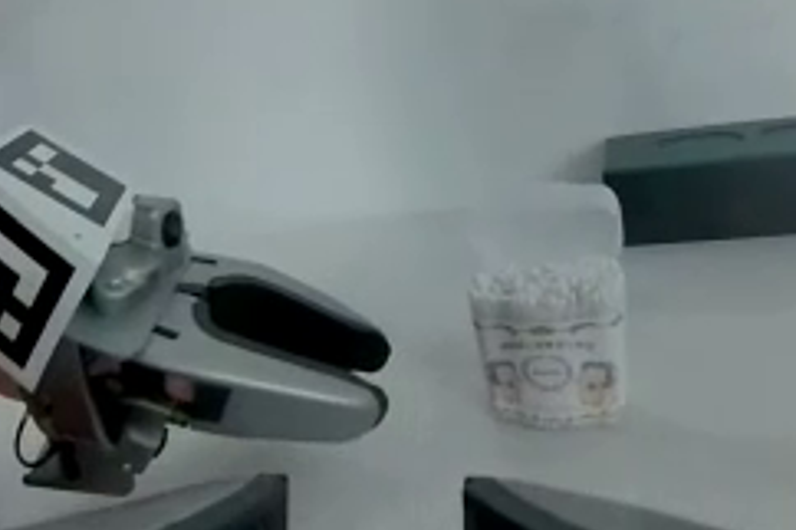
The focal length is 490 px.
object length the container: 11.7cm.
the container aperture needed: 6.9cm.
